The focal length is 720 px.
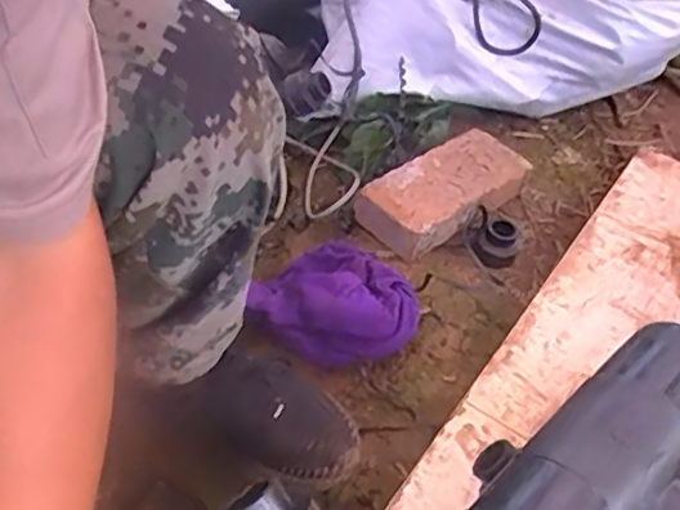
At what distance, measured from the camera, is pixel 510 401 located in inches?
30.14

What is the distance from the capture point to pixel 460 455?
720mm

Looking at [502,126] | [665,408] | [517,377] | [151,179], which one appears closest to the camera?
[151,179]

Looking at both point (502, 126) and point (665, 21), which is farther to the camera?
point (502, 126)

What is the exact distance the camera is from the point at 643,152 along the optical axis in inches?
41.88

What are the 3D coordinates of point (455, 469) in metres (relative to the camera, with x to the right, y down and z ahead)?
(0.113, 0.211, 0.709)

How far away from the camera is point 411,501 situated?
682 millimetres

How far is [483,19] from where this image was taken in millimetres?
976

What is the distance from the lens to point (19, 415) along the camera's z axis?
0.33m

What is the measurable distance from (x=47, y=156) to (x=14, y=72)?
0.04 meters

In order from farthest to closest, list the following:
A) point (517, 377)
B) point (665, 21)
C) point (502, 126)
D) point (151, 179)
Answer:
point (502, 126) → point (665, 21) → point (517, 377) → point (151, 179)

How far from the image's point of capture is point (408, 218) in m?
0.89

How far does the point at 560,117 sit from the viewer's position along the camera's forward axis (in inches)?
45.33

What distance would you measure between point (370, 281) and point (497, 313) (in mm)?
178

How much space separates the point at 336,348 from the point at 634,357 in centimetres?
36.1

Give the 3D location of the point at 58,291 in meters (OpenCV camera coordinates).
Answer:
(-0.131, 0.017, 0.336)

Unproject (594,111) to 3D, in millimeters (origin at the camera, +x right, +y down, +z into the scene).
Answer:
(417, -235, 1182)

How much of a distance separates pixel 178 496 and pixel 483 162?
1.867 ft

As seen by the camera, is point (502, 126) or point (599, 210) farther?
point (502, 126)

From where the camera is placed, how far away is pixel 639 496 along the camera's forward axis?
0.45 metres

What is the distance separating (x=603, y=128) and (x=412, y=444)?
0.66 metres

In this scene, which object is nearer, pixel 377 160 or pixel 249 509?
pixel 249 509

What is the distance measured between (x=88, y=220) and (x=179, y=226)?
0.231 feet
